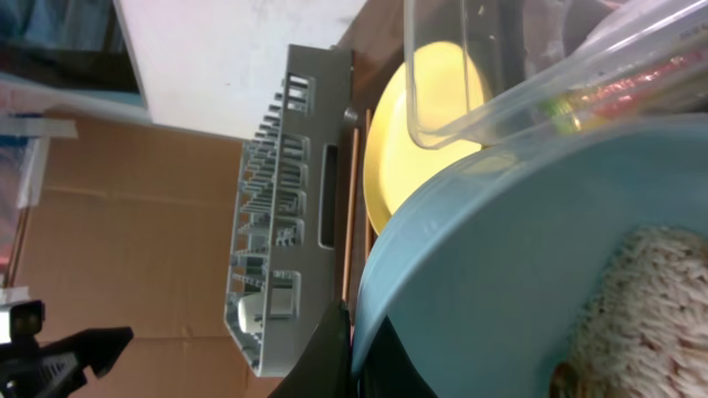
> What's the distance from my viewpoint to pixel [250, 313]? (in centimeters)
56.7 cm
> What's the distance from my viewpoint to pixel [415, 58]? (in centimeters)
17.8 cm
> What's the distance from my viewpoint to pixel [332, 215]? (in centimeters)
50.0 cm
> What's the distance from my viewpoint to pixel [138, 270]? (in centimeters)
98.6 cm
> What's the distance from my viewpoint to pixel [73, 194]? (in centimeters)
95.8 cm
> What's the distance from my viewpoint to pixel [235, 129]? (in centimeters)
108.6 cm
